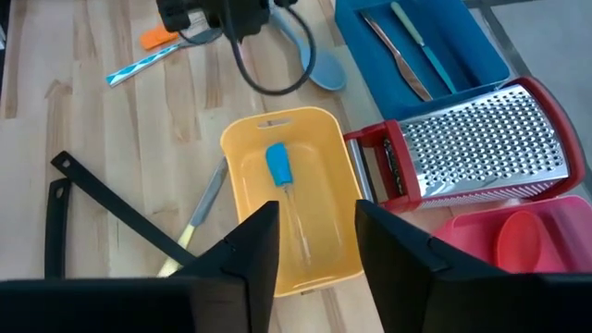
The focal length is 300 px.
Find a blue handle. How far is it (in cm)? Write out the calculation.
Location: (280, 166)
Edges: (273, 144), (284, 184)
Size in pixels = sqrt((284 - 273)**2 + (184 - 144)**2) = 41 px
Physical size ~ 5.6 cm
Distance = focal length * physical size / size in pixels = 300 * 5.6 / 41 = 41.0 cm
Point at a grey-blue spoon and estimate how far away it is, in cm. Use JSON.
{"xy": [318, 63], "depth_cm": 47.9}
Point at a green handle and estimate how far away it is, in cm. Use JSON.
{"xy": [408, 22], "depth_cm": 52.6}
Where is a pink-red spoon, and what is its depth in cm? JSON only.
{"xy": [518, 235], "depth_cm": 39.0}
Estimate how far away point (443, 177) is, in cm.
34.4
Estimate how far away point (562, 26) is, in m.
1.752
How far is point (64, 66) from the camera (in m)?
0.463
